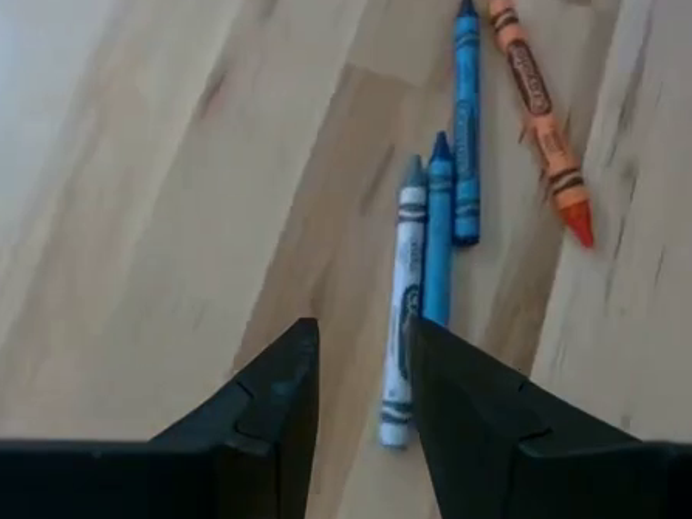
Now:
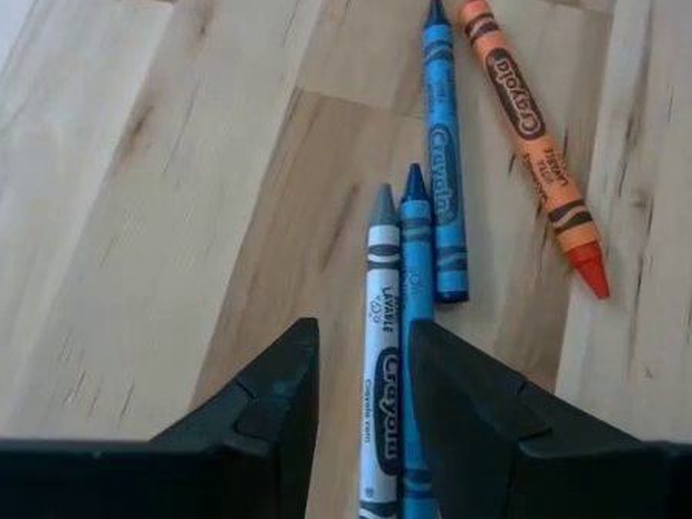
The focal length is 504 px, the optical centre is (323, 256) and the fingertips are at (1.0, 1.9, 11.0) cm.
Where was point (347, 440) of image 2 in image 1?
[373, 356]
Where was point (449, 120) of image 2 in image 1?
[473, 96]
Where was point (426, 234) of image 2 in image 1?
[448, 188]
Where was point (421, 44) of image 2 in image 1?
[453, 32]
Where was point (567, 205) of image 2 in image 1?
[565, 171]
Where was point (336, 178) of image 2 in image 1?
[377, 140]
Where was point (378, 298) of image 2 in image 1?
[406, 245]
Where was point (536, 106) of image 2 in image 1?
[545, 88]
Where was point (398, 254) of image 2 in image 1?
[424, 210]
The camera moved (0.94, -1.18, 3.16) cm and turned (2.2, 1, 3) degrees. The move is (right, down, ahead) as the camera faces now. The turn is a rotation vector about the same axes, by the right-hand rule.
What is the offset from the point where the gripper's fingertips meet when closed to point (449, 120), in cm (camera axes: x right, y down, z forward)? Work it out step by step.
Match in image 1: (473, 96)
Lens distortion: small
Without the rotation = (473, 96) rotated by (-2.2, -1, -3) degrees = (454, 111)
Shift in y = 111 - 120 = -9 px, too small to triangulate
Estimated depth: about 13.8 cm
Right of the camera = (x - centre x) * depth / focal length = (449 - 323) * 13.8 / 504 = 3.5 cm
Down from the camera = (y - centre y) * depth / focal length = (120 - 256) * 13.8 / 504 = -3.7 cm
From the fingertips = (right, down, depth) - fingertips = (3.5, -3.7, 13.8) - (1.0, 1.9, 11.0) = (2.5, -5.6, 2.8) cm
Would the fingertips close on that exact spot? no
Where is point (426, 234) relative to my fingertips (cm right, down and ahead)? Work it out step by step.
Match in image 1: (448, 188)
Lens distortion: small
Without the rotation = (448, 188) rotated by (-2.2, -1, -3) degrees = (435, 202)
Shift in y = 202 - 234 = -32 px
Pixels from centre = 202 - 256 = -54 px
Depth = (focal length * move down - pixels from centre * move ahead) / shift = (504 * (-1.18) - (-54) * 3.16) / (-32) = (-594.72 - (-170.64)) / (-32) = -424.08 / (-32) = 13.3 cm
Right of the camera = (x - centre x) * depth / focal length = (426 - 323) * 13.3 / 504 = 2.7 cm
Down from the camera = (y - centre y) * depth / focal length = (234 - 256) * 13.3 / 504 = -0.6 cm
From the fingertips = (right, down, depth) - fingertips = (2.7, -0.6, 13.3) - (1.0, 1.9, 11.0) = (1.7, -2.5, 2.3) cm
Would the fingertips close on that exact spot? no
